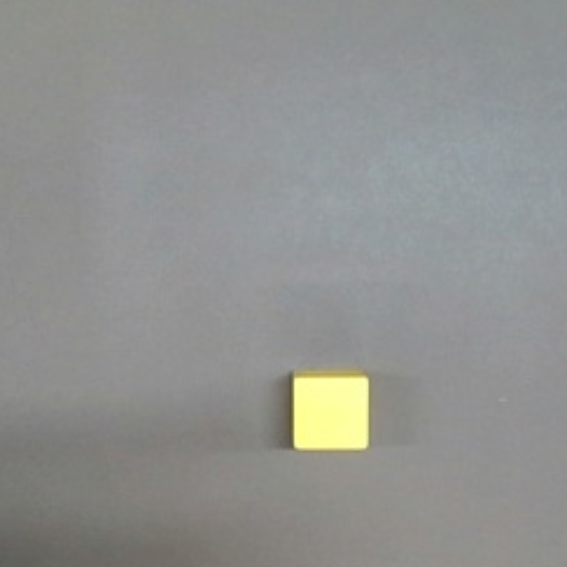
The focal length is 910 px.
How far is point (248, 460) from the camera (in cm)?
66.9
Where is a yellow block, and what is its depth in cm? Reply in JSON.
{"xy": [332, 402], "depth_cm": 61.8}
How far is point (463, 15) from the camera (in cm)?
62.2
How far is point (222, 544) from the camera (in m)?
0.679
